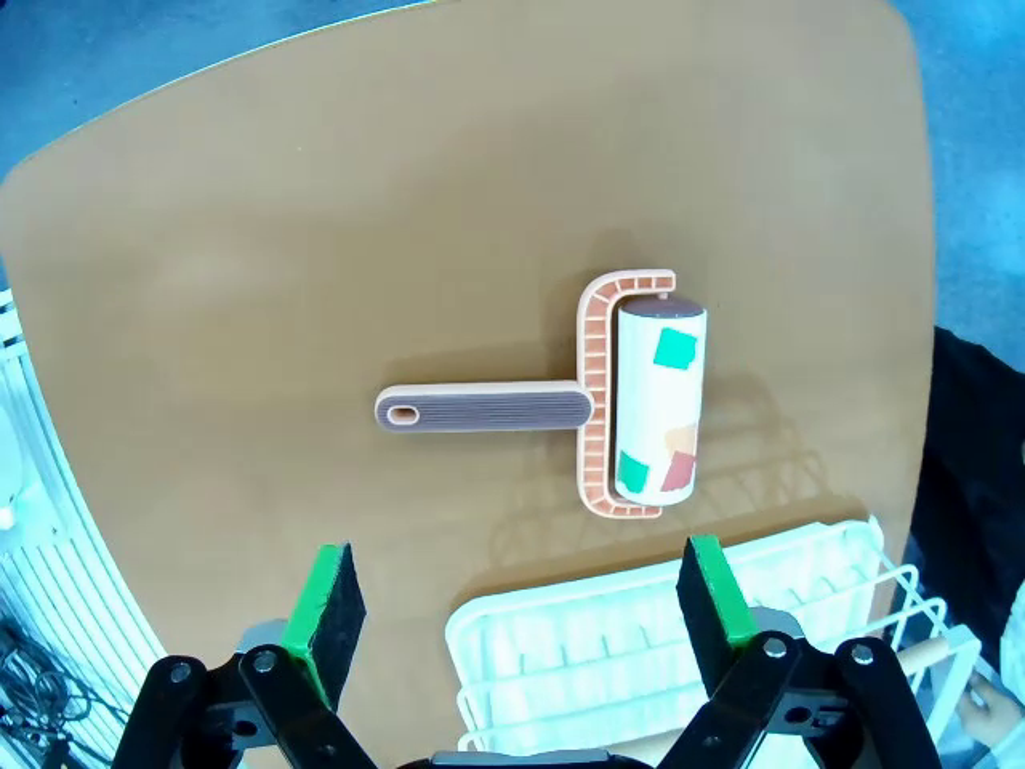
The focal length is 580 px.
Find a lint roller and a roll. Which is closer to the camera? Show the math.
Lint roller: pixel (635, 473), depth ~ 29.2 cm
Roll: pixel (660, 335), depth ~ 26.0 cm
Depths: 26.0 < 29.2
Closer: roll
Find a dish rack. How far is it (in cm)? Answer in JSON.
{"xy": [596, 684], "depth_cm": 38.6}
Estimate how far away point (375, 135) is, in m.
0.264
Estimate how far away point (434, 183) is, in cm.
27.5
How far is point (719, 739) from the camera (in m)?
0.072
